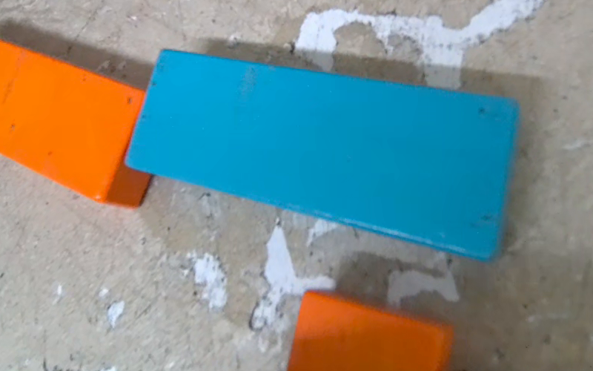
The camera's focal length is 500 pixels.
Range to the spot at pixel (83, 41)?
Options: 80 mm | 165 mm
165 mm
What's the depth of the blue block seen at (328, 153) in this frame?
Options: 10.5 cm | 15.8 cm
10.5 cm
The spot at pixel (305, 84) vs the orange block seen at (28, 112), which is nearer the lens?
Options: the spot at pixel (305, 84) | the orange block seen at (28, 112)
the spot at pixel (305, 84)
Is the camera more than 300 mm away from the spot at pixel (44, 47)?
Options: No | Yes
No
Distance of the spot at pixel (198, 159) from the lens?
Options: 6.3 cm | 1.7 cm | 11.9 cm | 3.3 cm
11.9 cm
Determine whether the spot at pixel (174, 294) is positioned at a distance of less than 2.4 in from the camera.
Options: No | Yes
No
